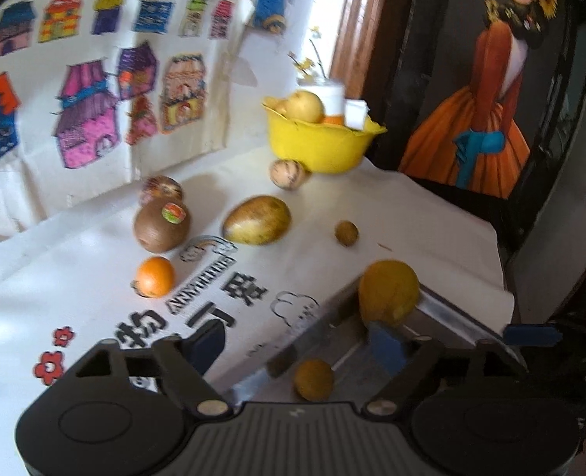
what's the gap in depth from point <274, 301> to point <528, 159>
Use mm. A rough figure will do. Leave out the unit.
612
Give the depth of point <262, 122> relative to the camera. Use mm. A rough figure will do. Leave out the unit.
525
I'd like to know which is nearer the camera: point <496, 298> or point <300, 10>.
point <496, 298>
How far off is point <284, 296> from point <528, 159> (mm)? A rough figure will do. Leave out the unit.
1211
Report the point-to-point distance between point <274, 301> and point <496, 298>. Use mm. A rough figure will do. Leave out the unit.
276
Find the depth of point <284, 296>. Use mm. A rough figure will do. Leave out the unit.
257
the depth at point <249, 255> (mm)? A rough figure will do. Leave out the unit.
294
